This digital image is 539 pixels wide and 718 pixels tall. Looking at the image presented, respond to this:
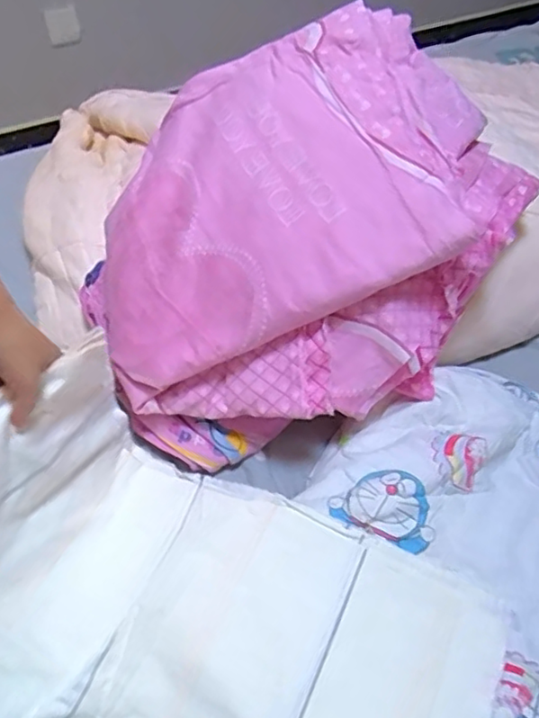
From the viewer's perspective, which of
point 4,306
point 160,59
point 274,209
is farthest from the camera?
point 160,59

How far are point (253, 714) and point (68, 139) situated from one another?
36.81 inches

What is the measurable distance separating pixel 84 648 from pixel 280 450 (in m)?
0.309

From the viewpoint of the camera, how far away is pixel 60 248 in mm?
890

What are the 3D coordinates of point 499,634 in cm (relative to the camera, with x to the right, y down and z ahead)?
(21.7, 26.0, 58.5)

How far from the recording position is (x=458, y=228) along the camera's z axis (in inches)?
24.23

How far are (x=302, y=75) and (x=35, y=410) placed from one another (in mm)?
451

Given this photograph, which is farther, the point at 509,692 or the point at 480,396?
the point at 480,396

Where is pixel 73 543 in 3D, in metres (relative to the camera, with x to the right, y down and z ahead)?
(-0.206, 0.195, 0.654)

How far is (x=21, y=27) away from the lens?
226.1 centimetres

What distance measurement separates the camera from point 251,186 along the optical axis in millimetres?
675

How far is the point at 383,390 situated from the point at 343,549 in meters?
0.179

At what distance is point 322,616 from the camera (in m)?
0.591

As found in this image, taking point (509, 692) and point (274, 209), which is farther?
point (274, 209)

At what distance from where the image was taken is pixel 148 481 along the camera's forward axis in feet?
2.370

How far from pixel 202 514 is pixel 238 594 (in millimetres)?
96

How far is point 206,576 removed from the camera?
62.4cm

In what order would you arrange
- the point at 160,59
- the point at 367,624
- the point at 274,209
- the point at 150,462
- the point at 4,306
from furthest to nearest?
the point at 160,59 > the point at 150,462 > the point at 274,209 > the point at 367,624 > the point at 4,306

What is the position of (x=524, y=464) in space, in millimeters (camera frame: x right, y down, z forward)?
(286, 119, 701)

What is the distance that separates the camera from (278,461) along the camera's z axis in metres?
0.770

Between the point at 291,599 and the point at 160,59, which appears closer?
the point at 291,599

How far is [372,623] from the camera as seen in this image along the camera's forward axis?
586 millimetres

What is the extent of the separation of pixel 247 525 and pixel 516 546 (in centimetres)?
27.7
